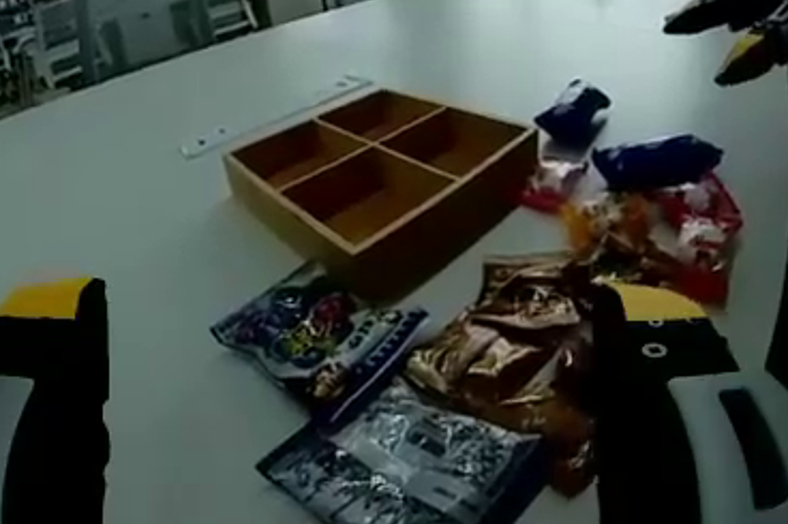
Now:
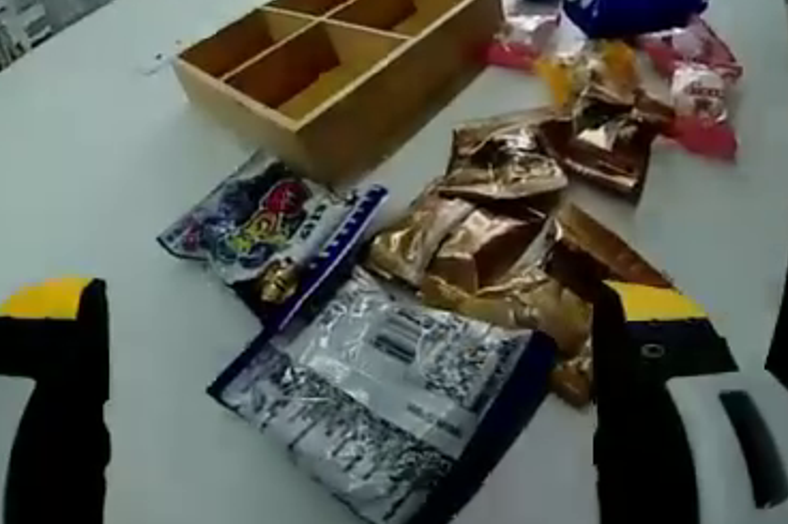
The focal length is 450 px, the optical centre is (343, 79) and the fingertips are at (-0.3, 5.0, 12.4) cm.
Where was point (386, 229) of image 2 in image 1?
[423, 346]
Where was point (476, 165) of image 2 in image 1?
[504, 298]
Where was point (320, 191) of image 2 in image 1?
[365, 306]
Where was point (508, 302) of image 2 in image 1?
[522, 413]
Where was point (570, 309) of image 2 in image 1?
[572, 421]
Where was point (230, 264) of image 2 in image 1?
[283, 362]
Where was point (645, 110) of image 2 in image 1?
[653, 259]
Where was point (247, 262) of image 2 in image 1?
[300, 362]
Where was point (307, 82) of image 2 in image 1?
[354, 200]
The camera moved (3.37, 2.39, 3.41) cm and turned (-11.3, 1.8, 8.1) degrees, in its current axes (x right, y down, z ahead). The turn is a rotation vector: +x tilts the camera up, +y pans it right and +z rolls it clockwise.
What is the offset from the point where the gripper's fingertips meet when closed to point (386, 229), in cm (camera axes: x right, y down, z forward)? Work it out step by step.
Match in image 1: (423, 346)
Lens distortion: too large to triangulate
Estimated depth: about 20.3 cm
Right of the camera: about 2.0 cm
Down from the camera: about 7.1 cm
Offset = (right, down, depth) - fingertips = (2.0, 7.1, 20.3) - (-0.3, 5.0, 12.4) = (2.3, 2.1, 7.9) cm
Would closing now pinch that exact spot? no
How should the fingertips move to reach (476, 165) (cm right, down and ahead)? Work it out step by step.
Match in image 1: (504, 298)
Lens distortion: too large to triangulate
Estimated depth: about 22.2 cm
Right of the camera: about 6.9 cm
Down from the camera: about 4.5 cm
Offset = (right, down, depth) - fingertips = (6.9, 4.5, 22.2) - (-0.3, 5.0, 12.4) = (7.2, -0.5, 9.8) cm
Would closing now pinch that exact spot? no
